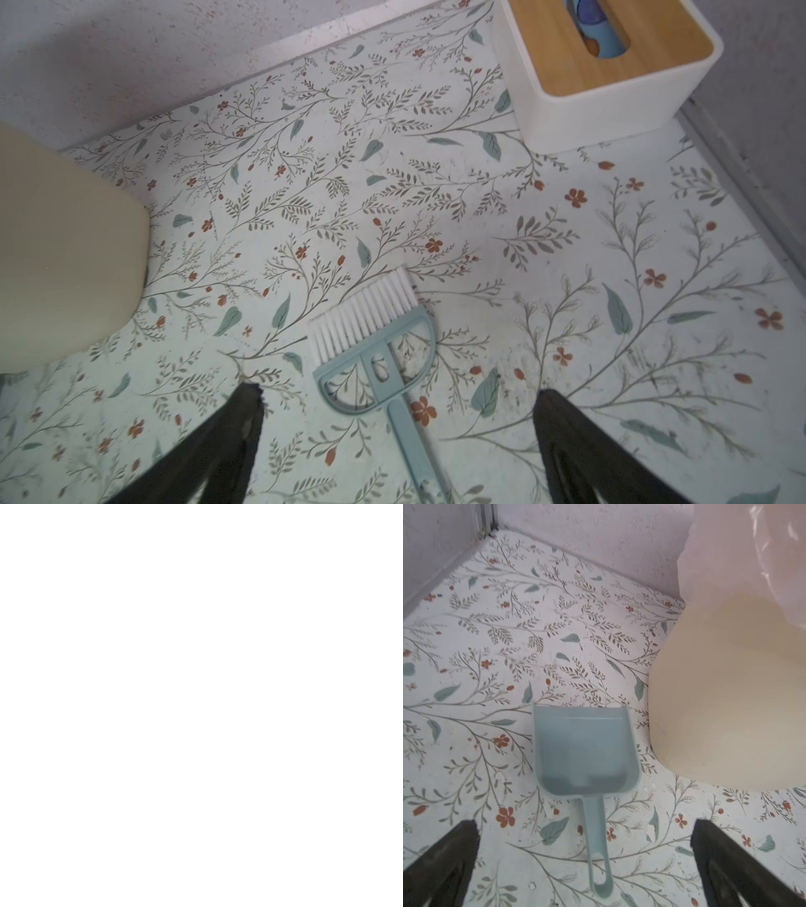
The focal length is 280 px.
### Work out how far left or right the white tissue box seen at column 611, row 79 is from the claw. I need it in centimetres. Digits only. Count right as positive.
15.8

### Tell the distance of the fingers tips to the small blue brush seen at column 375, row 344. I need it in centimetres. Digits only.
14.5

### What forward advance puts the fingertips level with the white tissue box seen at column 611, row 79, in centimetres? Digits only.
17.4

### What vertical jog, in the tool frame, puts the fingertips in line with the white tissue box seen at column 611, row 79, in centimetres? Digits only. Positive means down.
-9.7

